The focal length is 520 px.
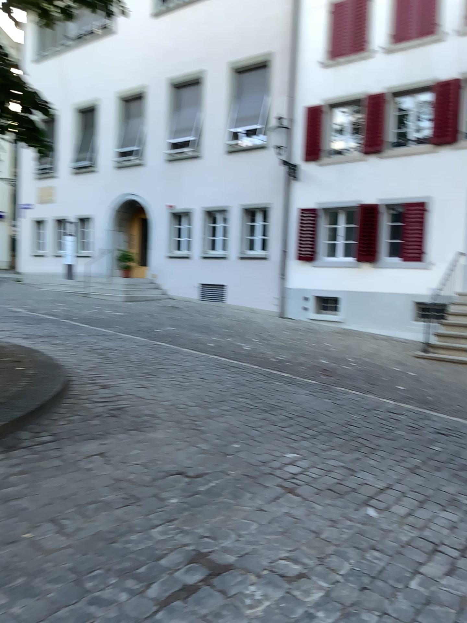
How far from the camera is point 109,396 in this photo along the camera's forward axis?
493cm

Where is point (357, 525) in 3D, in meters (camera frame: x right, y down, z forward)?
(0.71, 1.25, 2.93)

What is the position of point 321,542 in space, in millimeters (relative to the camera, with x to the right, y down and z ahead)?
(457, 1228, 2684)

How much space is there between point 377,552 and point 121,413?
252 cm

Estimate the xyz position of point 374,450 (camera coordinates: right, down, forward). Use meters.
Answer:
(1.21, 1.24, 4.43)

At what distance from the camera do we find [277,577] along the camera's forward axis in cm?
233

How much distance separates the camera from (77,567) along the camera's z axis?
2230 millimetres

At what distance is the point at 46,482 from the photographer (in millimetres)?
3016

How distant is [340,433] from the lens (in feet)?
15.8

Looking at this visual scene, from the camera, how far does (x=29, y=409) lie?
13.5ft

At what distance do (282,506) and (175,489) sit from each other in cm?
65

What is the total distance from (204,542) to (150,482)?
29.1 inches

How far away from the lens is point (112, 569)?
2.24 meters

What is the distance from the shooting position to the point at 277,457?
395 cm

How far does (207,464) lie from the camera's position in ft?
11.8
